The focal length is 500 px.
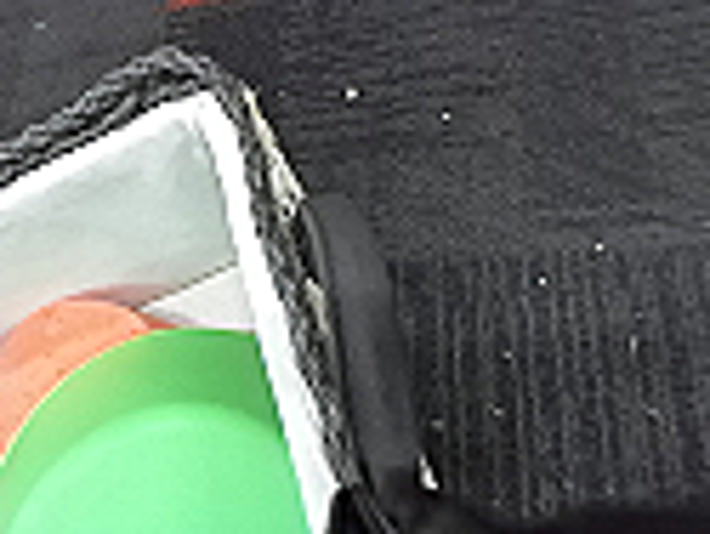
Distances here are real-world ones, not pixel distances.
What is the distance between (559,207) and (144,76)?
0.811ft

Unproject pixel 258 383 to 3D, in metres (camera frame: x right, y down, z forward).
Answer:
(-0.044, 0.053, 0.223)

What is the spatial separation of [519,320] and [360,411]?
0.626 ft

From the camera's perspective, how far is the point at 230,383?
0.720 ft

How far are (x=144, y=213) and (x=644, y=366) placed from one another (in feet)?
0.895

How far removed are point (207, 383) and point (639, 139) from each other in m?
0.287

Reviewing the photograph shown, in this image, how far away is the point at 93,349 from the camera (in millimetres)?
260

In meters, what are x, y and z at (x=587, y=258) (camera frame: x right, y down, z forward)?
(0.134, -0.005, 0.305)

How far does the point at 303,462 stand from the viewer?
14.3 centimetres

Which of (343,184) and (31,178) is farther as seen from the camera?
(343,184)

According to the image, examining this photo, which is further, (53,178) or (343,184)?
(343,184)

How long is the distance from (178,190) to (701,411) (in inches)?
11.22

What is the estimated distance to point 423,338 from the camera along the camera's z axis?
31.0 centimetres

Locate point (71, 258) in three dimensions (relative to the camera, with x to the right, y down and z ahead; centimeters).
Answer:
(-14.4, -0.4, 23.7)

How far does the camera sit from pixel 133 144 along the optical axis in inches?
7.23

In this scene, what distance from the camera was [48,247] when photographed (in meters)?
0.222

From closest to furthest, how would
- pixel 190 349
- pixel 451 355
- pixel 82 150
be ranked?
pixel 82 150 → pixel 190 349 → pixel 451 355

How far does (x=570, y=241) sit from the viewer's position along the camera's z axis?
0.310 metres

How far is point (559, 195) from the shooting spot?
318 mm

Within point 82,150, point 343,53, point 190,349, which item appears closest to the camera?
point 82,150

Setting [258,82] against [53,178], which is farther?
[258,82]

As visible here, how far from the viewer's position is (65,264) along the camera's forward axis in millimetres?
239

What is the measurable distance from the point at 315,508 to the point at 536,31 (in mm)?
337
